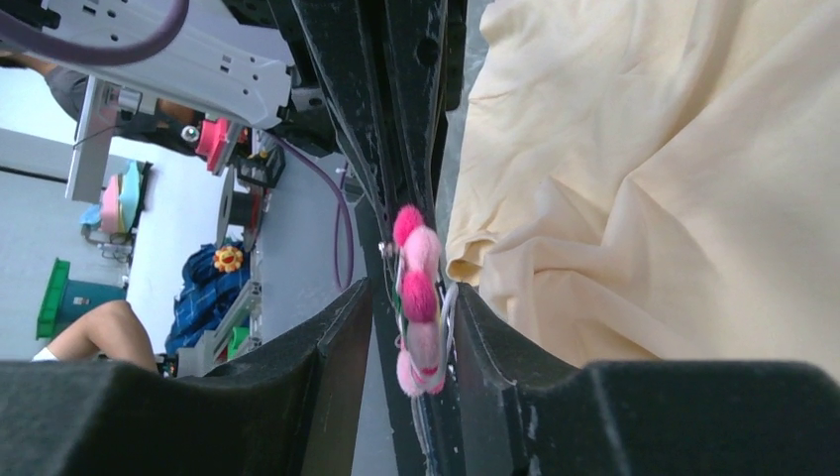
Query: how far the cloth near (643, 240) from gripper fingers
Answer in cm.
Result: About 17.6 cm straight-line.
